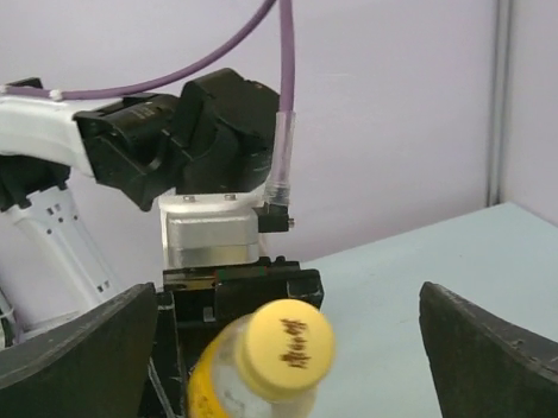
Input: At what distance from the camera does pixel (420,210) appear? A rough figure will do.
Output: 1.00 metres
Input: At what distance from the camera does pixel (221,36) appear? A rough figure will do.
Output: 0.78 metres
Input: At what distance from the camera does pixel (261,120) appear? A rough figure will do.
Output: 0.29 metres
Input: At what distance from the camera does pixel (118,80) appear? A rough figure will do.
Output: 0.76 metres
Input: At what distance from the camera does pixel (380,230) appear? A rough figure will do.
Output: 1.00 metres
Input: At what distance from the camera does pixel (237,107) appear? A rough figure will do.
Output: 0.29 metres
